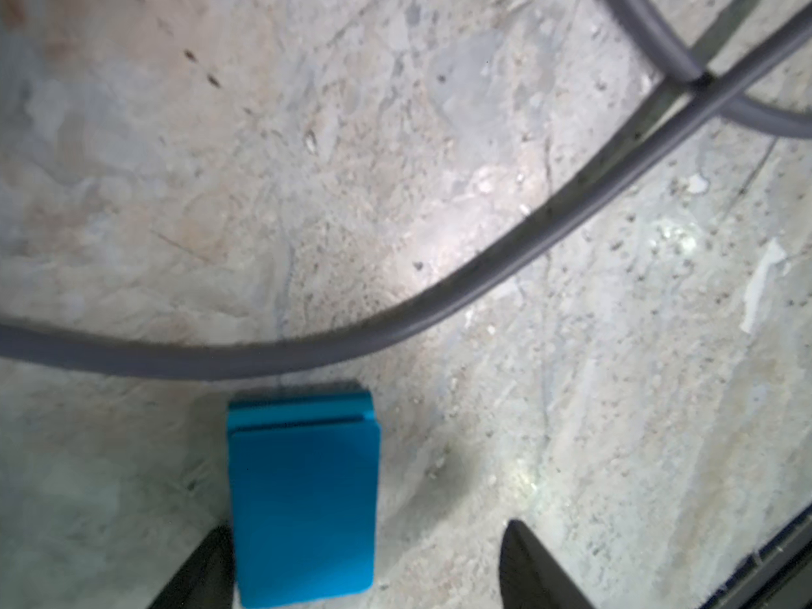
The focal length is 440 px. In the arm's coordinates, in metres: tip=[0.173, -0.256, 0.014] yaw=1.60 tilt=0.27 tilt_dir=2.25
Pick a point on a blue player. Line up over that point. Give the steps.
Blue player: at (301, 498)
Spot straight below the gripper: (367, 536)
Error right in the image ~ -0.015 m
Error up in the image ~ 0.015 m
Image right, in the arm's axes = (cos(yaw), sin(yaw)) = (cos(1.60), sin(1.60)) = (-0.029, 1.000)
Image up, in the arm's axes = (-sin(yaw), cos(yaw)) = (-1.000, -0.029)
Move = error right * image right + error up * image up = -0.015 * (-0.029, 1.000) + 0.015 * (-1.000, -0.029) = (-0.015, -0.015) m
Goal = tip + move = (0.173, -0.256) + (-0.015, -0.015) = (0.158, -0.271) m
Distance to move = sqrt((-0.015)**2 + (-0.015)**2) = 0.021 m
Lined up already (within 0.02 m)? 0.021 >= 0.02, so no
